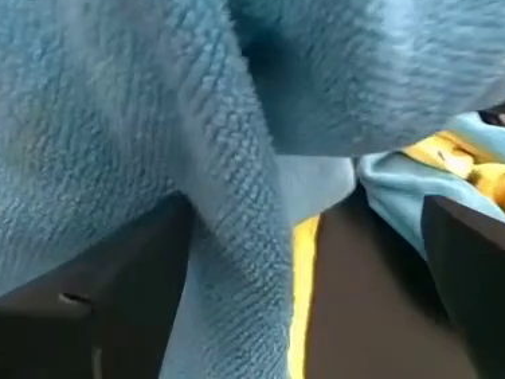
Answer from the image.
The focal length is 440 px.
Horizontally, the hanging towel at (237,70) is offset from the gripper to the left.
